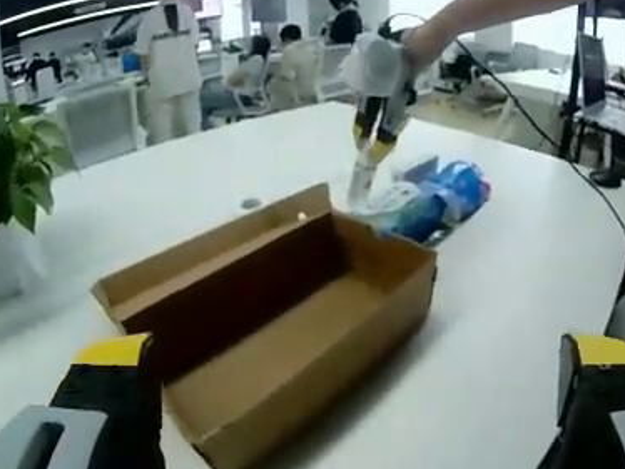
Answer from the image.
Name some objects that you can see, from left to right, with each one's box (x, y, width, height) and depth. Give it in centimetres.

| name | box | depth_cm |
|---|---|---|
| gray mesh chair | [314, 45, 39, 58] | 333.3 |
| blue plastic package | [383, 194, 63, 50] | 50.9 |
| blue plastic package | [419, 162, 71, 65] | 59.0 |

